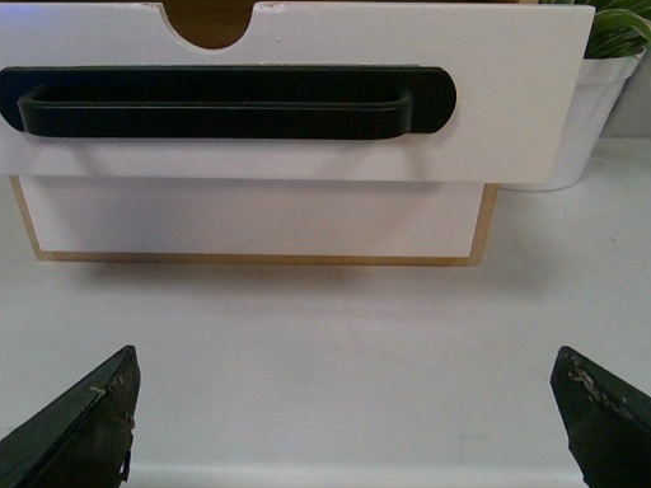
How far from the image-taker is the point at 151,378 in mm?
287

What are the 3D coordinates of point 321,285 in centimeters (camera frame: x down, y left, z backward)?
(3.0, 0.4, -37.0)

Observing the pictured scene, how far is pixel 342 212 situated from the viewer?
0.380 metres

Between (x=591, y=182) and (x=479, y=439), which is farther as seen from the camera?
(x=591, y=182)

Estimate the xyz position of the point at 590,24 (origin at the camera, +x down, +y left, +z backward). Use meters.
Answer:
(-0.092, -0.110, -0.217)

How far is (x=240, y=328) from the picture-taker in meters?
0.327

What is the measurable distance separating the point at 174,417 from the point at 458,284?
21.9 cm

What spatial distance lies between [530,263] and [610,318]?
0.072 m

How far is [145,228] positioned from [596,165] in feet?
1.608

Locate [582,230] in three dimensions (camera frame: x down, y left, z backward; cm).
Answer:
(-1.2, -22.3, -45.1)

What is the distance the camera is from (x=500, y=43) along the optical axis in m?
0.220

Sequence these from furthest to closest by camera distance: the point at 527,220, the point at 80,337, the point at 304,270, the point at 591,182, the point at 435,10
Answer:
the point at 591,182, the point at 527,220, the point at 304,270, the point at 80,337, the point at 435,10

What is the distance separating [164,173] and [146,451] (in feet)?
0.455

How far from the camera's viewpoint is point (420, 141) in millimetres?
241

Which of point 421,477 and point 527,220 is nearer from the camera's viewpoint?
point 421,477

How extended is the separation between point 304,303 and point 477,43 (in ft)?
0.653

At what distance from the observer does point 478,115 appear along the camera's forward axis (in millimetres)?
235

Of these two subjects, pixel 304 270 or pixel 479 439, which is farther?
pixel 304 270

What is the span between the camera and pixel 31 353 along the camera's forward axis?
30.0 centimetres

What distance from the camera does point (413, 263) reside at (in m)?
0.397

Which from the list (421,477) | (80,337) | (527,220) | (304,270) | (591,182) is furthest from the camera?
(591,182)

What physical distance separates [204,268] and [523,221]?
283 millimetres

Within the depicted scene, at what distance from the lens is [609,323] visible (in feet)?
1.127
